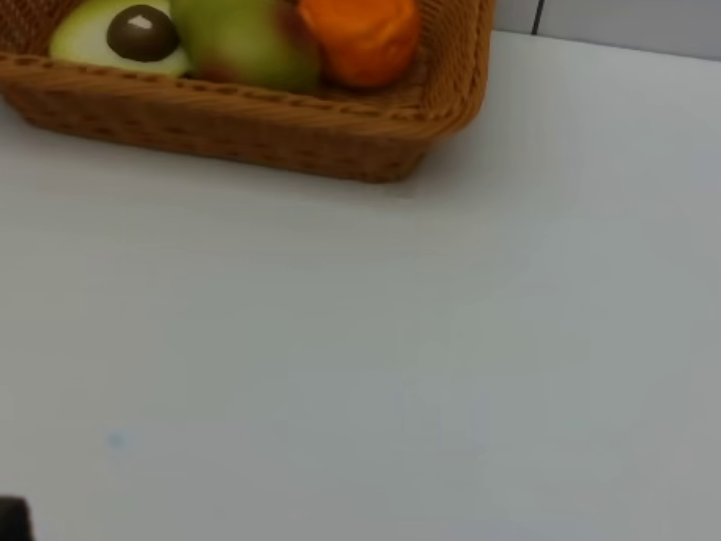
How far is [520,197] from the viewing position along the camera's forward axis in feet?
1.823

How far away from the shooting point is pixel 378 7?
55.6 cm

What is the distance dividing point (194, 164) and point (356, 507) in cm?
24.1

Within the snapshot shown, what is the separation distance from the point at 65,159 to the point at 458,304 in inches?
9.51

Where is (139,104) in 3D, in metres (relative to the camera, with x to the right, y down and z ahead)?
(-0.117, -0.088, 0.512)

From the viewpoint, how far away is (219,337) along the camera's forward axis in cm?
46.9

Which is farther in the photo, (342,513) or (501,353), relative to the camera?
(501,353)

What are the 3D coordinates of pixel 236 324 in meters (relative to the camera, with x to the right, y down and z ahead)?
(-0.062, 0.027, 0.475)

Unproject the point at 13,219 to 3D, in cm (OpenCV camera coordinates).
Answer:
(-18.5, -2.7, 51.6)

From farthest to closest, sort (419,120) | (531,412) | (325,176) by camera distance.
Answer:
(325,176) → (419,120) → (531,412)

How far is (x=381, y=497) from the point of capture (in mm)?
412

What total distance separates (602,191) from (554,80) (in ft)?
0.364

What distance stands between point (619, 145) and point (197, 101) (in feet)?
0.876

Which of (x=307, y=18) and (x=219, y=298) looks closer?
(x=219, y=298)

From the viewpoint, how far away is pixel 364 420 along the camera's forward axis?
44.0cm

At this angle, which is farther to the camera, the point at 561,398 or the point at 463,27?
the point at 463,27

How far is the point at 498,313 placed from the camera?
491mm

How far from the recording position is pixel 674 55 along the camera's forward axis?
668 mm

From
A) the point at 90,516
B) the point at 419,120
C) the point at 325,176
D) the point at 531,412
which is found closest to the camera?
the point at 90,516

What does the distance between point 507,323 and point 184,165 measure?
0.209 meters

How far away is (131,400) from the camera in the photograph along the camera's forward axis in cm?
44.0

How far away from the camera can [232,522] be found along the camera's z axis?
400mm

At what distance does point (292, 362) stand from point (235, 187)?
0.130 m
